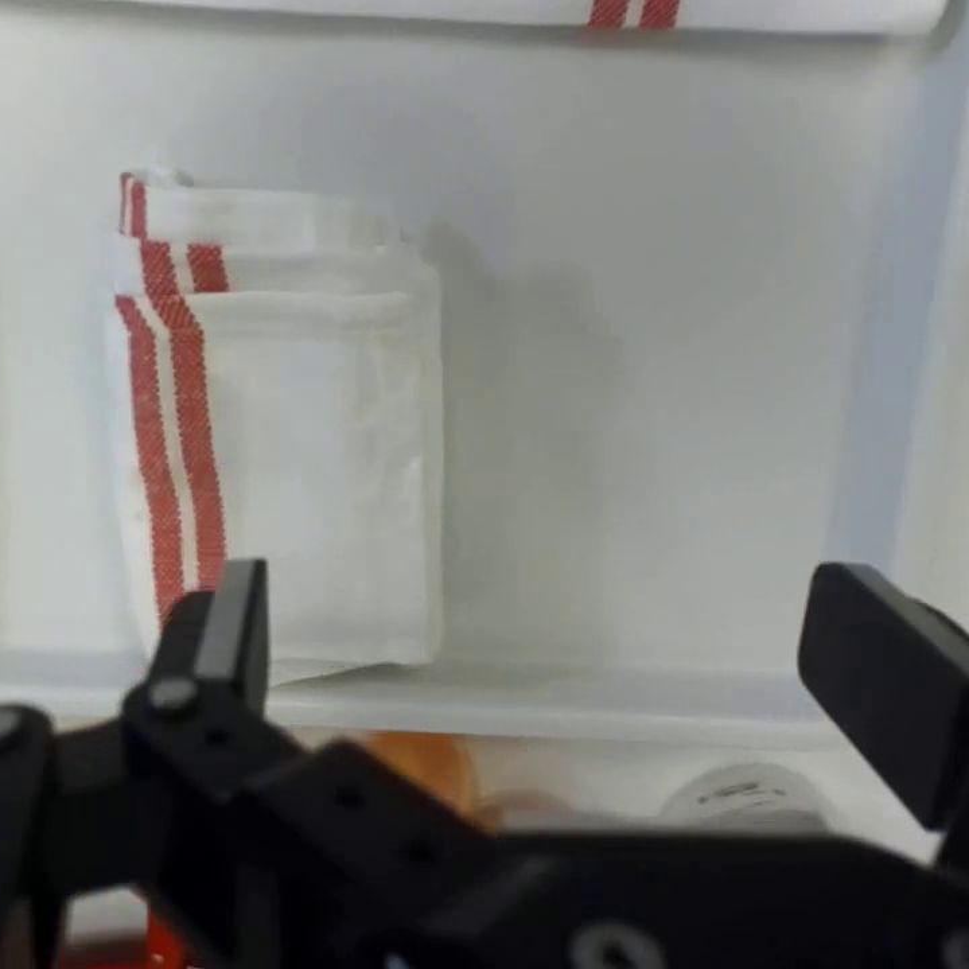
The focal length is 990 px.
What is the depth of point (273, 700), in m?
0.352
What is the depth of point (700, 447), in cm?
33.4
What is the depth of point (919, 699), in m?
0.131
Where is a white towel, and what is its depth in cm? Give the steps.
Pixel: (275, 378)
Edge pixels: (111, 429), (440, 429)
Size in the image = 440 − 111 = 329 px
True size ≈ 10.5 cm
Distance from the camera = focal length × true size ÷ size in the image = 990 × 10.5 ÷ 329 = 31.6 cm
